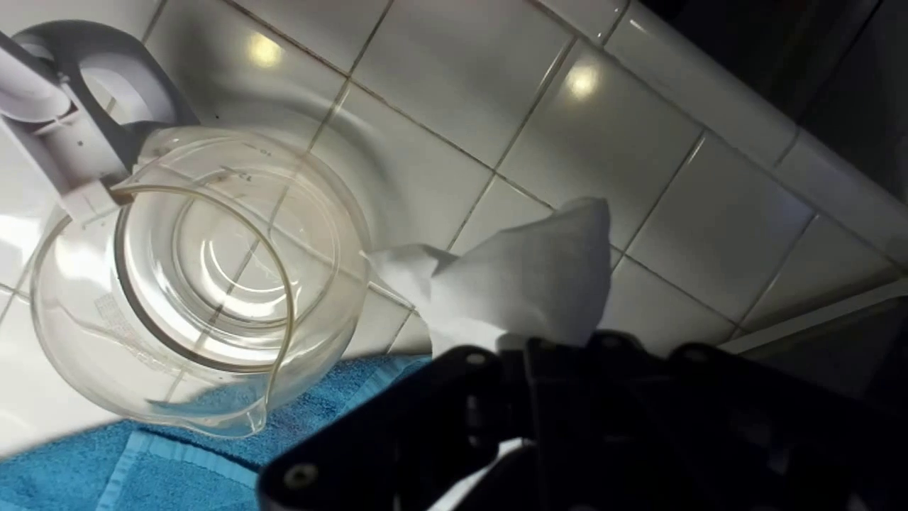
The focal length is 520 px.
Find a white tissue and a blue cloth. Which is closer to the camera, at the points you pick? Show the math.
White tissue: at (521, 288), depth ≈ 15.2 cm
Blue cloth: at (130, 465), depth ≈ 35.2 cm
Depths: 15.2 < 35.2
Answer: white tissue
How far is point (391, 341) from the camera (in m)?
0.368
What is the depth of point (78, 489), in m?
0.352
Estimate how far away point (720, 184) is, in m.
0.372
